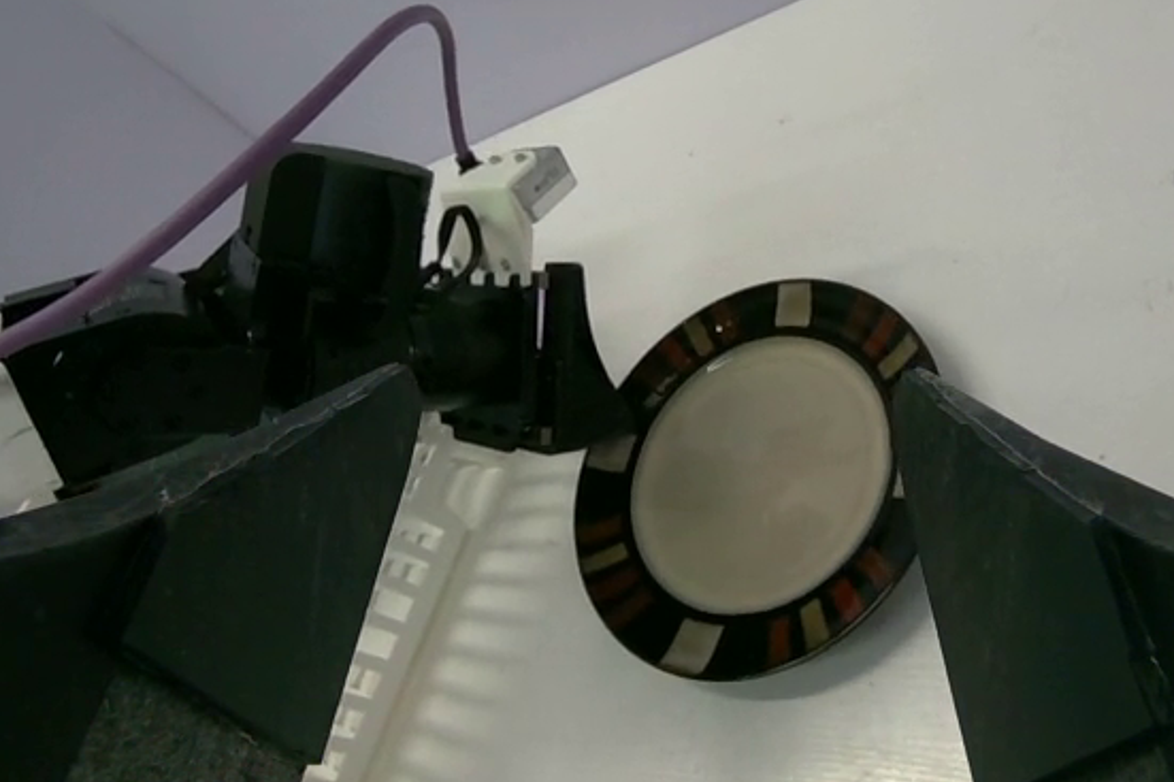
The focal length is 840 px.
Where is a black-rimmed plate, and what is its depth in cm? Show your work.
Position in the image: (742, 529)
Opposite edges: (729, 678), (769, 283)
Apparent span = sqrt((769 - 729)^2 + (678 - 283)^2) = 397 px
Physical span ≈ 21.9 cm
Depth = focal length * physical span / apparent span = 840 * 21.9 / 397 = 46.3 cm
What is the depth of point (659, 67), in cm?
77.5
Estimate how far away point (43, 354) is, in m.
0.278
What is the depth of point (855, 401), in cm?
44.1
